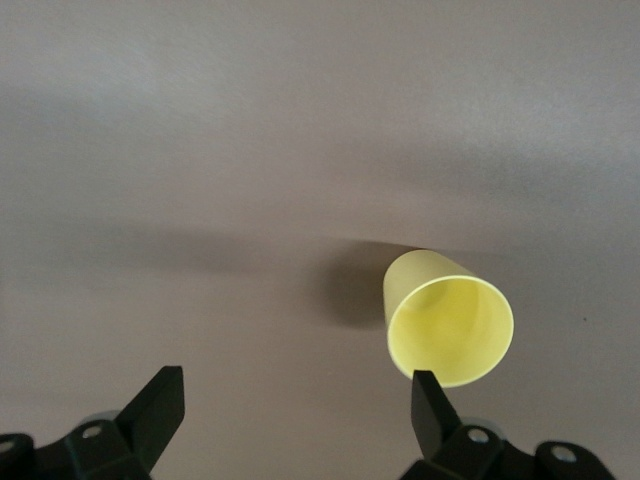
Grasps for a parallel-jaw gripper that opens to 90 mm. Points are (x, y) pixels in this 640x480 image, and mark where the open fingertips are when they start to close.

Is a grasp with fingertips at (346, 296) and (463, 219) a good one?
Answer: No

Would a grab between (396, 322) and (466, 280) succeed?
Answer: No

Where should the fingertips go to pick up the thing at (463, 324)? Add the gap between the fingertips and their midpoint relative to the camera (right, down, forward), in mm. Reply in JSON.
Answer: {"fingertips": [[376, 333], [487, 268]], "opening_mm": 90, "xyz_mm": [76, 41, 274]}

